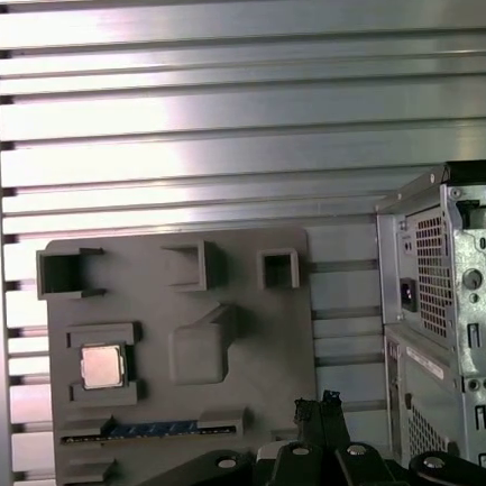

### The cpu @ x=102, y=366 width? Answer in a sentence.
Edge to edge, the cpu @ x=102, y=366 spans 0.034 m.

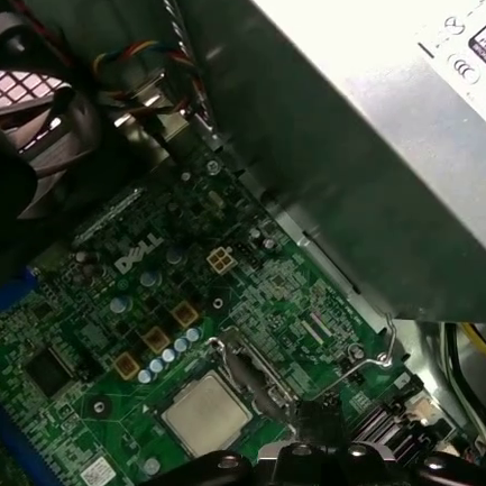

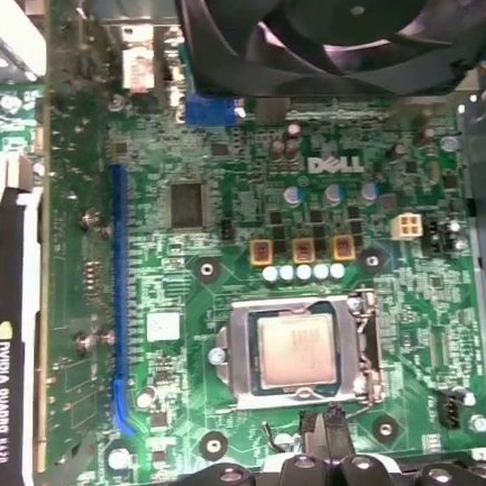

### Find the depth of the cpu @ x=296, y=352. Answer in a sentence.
Measured from the camera, the cpu @ x=296, y=352 is 0.191 m away.

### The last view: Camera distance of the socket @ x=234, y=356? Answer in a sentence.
Seen from the camera, the socket @ x=234, y=356 lies at a depth of 0.192 m.

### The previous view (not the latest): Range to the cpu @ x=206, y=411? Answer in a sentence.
The estimated depth of the cpu @ x=206, y=411 from the camera is 0.210 m.

